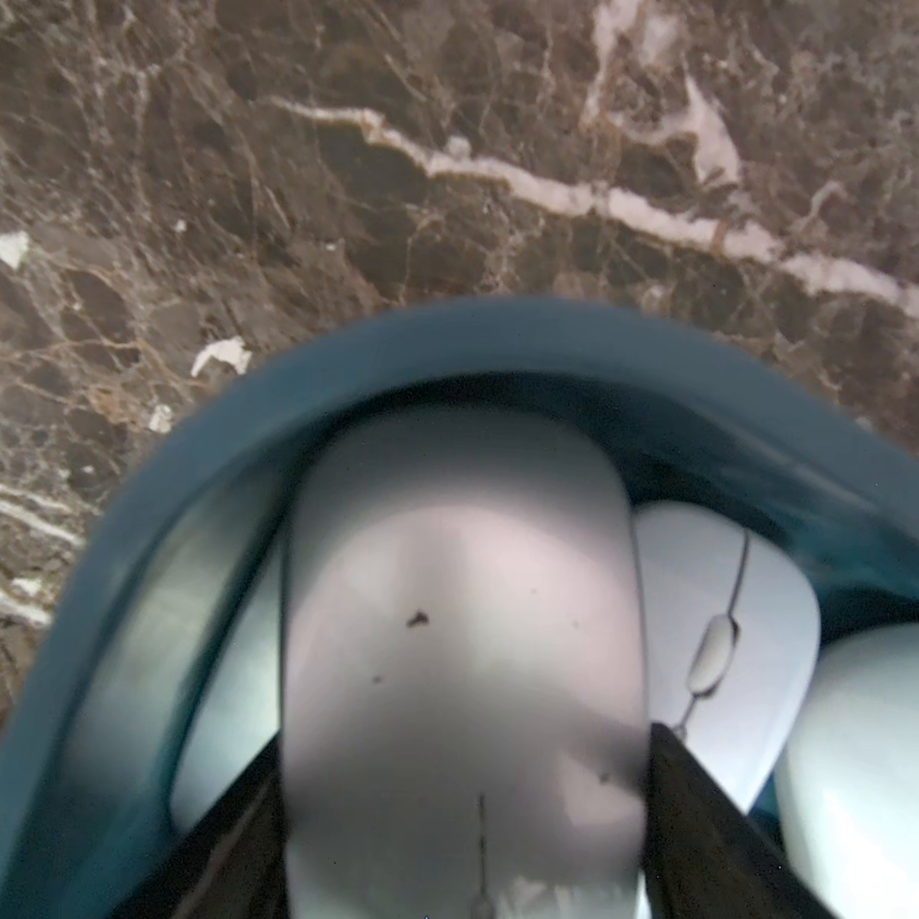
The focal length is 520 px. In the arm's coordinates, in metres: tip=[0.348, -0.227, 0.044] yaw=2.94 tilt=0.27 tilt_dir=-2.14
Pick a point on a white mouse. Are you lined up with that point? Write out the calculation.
White mouse: at (733, 626)
Going straight down, the gripper lands at: (474, 749)
Gap right in the picture ~ 0.051 m
Gap up in the picture ~ 0.019 m
Picture right, in the arm's axes = (cos(yaw), sin(yaw)) = (cos(2.94), sin(2.94)) = (-0.980, 0.200)
Picture up, in the arm's axes = (-sin(yaw), cos(yaw)) = (-0.200, -0.980)
Move = gap right * picture right + gap up * picture up = 0.051 * (-0.980, 0.200) + 0.019 * (-0.200, -0.980) = (-0.054, -0.008) m
New position = tip + move = (0.348, -0.227) + (-0.054, -0.008) = (0.294, -0.235) m
Distance to move = sqrt((-0.054)**2 + (-0.008)**2) = 0.055 m
Lined up (within 0.02 m)? 0.055 >= 0.02, so no
